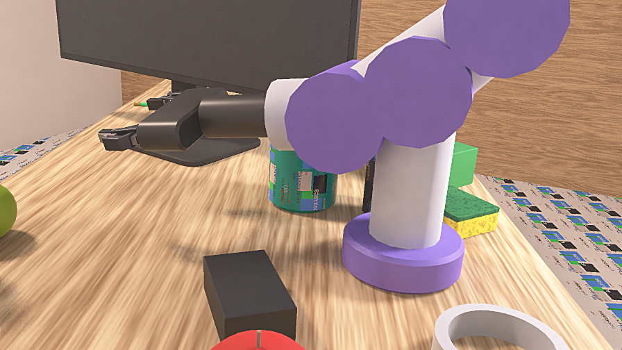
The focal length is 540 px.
The monitor at column 211, row 47 is at a depth of 80.2cm.
The box at column 247, row 294 is at a depth of 41.6cm.
The spot at column 567, row 324 is at a depth of 46.0cm.
The spot at column 343, row 253 is at a depth of 53.0cm.
The spot at column 328, row 151 is at a depth of 47.7cm.
The spot at column 395, row 107 is at a depth of 44.7cm.
